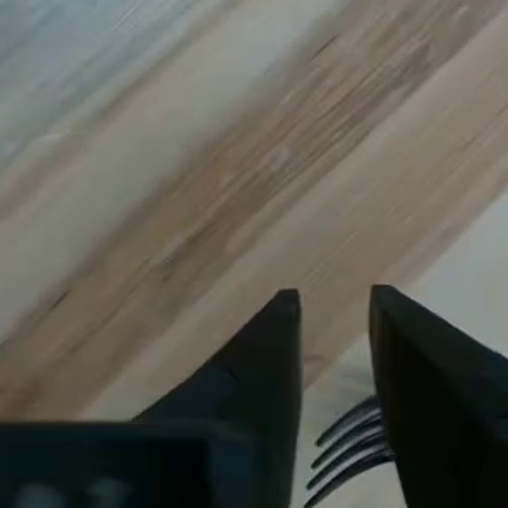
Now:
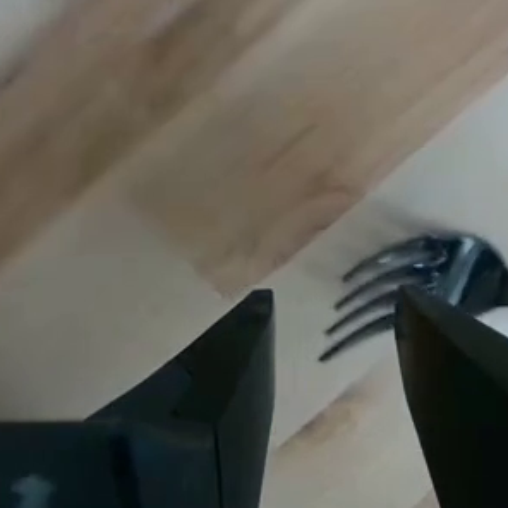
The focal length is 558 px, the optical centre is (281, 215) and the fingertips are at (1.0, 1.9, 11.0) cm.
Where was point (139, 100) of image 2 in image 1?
[154, 308]
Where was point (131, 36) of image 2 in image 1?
[147, 264]
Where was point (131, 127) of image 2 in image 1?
[147, 328]
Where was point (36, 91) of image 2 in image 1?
[78, 309]
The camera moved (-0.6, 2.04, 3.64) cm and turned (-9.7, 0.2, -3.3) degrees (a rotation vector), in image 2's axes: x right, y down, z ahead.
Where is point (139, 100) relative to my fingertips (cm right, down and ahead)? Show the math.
Match in image 1: (154, 308)
Lens distortion: small
With the camera's turn undone = (154, 308) rotated by (9.7, -0.2, 3.3) degrees = (151, 205)
Disparity in y = 205 - 100 = 105 px
Pixels from centre = 205 - 215 = -10 px
Depth = (focal length * move down - pixels from centre * move ahead) / disparity = (558 * 2.04 - (-10) * 3.64) / 105 = (1138.32 - (-36.4)) / 105 = 1174.72 / 105 = 11.2 cm
Right of the camera = (x - centre x) * depth / focal length = (139 - 281) * 11.2 / 558 = -2.9 cm
Down from the camera = (y - centre y) * depth / focal length = (100 - 215) * 11.2 / 558 = -2.3 cm
Offset = (right, down, depth) - fingertips = (-2.9, -2.3, 11.2) - (1.0, 1.9, 11.0) = (-3.9, -4.2, 0.2) cm
Would the fingertips close on that exact spot? no
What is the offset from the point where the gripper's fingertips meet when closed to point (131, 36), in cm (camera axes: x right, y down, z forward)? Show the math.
Match in image 1: (147, 264)
Lens distortion: small
With the camera's turn undone = (147, 264) rotated by (9.7, -0.2, 3.3) degrees = (145, 161)
Disparity in y = 161 - 36 = 125 px
Pixels from centre = 161 - 215 = -54 px
Depth = (focal length * move down - pixels from centre * move ahead) / disparity = (558 * 2.04 - (-54) * 3.64) / 125 = (1138.32 - (-196.56)) / 125 = 1334.88 / 125 = 10.7 cm
Right of the camera = (x - centre x) * depth / focal length = (131 - 281) * 10.7 / 558 = -2.9 cm
Down from the camera = (y - centre y) * depth / focal length = (36 - 215) * 10.7 / 558 = -3.4 cm
Offset = (right, down, depth) - fingertips = (-2.9, -3.4, 10.7) - (1.0, 1.9, 11.0) = (-3.9, -5.3, -0.3) cm
Would the fingertips close on that exact spot? no
